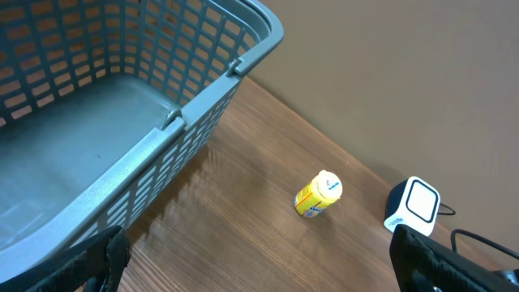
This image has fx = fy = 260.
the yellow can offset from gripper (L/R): 0.11 m to the right
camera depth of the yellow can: 0.47 m
